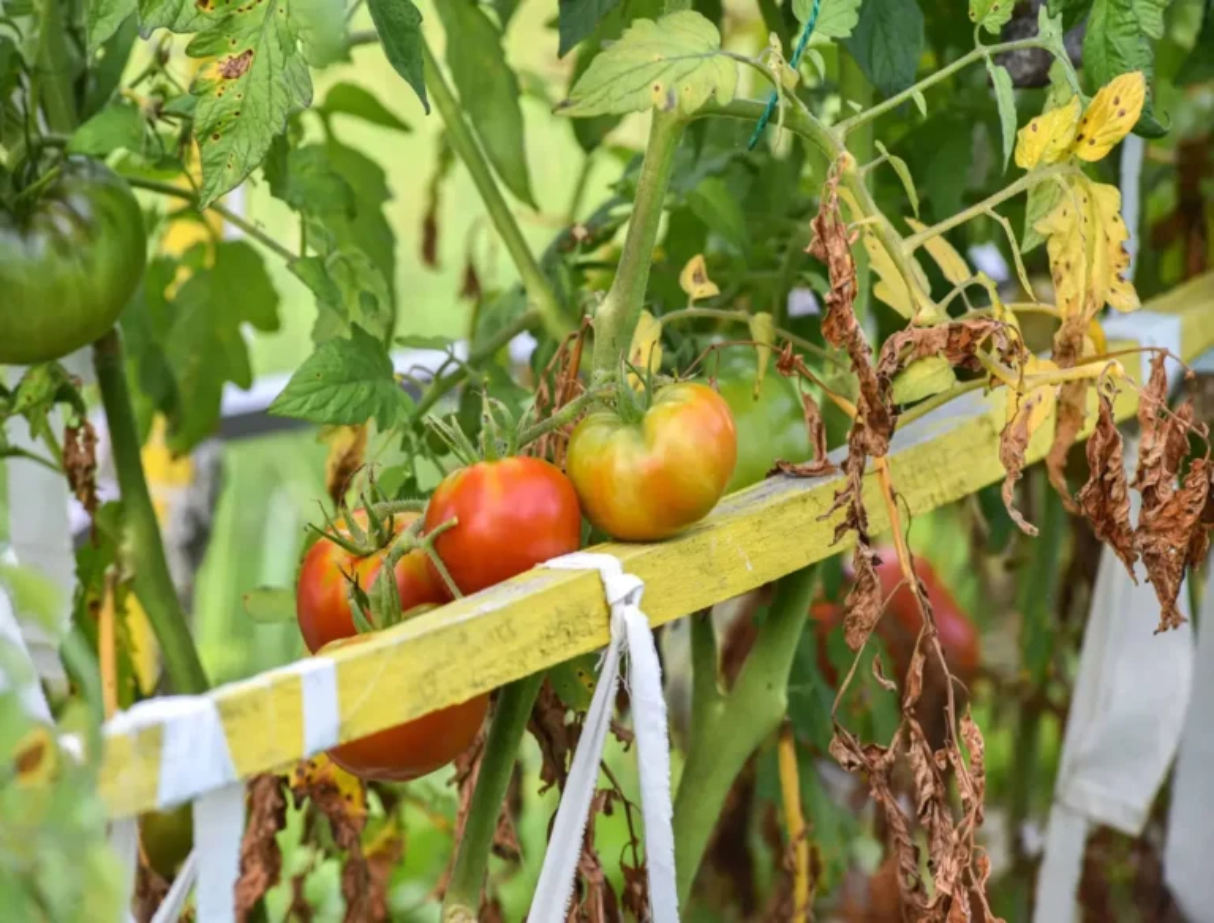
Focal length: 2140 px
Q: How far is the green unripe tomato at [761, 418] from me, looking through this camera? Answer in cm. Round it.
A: about 102 cm
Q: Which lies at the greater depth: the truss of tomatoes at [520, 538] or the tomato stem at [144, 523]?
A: the tomato stem
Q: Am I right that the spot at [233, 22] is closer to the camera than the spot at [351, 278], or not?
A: yep
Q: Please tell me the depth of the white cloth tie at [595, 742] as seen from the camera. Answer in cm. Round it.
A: about 85 cm
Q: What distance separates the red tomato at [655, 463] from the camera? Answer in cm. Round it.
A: about 85 cm
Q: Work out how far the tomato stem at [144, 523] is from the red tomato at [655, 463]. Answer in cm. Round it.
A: about 41 cm
